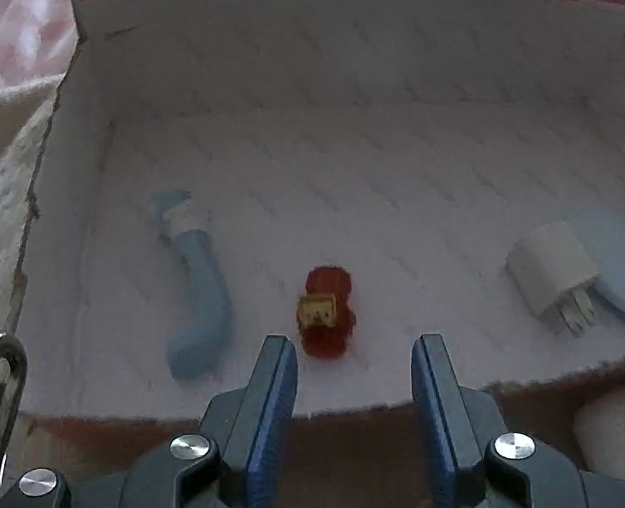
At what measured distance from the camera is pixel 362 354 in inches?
7.34

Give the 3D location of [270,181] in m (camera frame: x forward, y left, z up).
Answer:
(0.227, 0.019, 0.032)

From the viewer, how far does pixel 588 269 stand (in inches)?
7.07

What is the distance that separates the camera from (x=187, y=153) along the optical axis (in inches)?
9.28

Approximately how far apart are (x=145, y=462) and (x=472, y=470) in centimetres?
5.4

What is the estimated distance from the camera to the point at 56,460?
162 millimetres

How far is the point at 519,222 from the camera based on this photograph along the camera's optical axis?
22.0 cm

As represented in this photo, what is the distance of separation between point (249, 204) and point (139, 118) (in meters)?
0.08

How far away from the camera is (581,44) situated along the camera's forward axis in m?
0.23

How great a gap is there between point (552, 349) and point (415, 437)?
0.222ft

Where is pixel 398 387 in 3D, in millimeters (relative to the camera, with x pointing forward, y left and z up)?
(180, -31, -49)

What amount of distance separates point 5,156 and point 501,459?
0.27m

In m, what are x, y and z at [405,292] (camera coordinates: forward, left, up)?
(0.201, -0.037, -0.016)

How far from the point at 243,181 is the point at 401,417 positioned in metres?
0.13

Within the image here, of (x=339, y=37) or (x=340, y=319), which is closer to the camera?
(x=340, y=319)

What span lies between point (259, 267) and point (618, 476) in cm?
16.1

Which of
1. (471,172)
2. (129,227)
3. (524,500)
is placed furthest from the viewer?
(471,172)

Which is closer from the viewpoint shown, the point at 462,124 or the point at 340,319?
the point at 340,319

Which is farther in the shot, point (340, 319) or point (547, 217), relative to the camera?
point (547, 217)

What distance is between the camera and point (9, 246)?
0.21m

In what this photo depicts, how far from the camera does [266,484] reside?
0.266 ft

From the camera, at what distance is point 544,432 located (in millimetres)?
173

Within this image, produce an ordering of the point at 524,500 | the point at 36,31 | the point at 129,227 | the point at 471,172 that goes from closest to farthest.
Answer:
the point at 524,500 → the point at 129,227 → the point at 471,172 → the point at 36,31
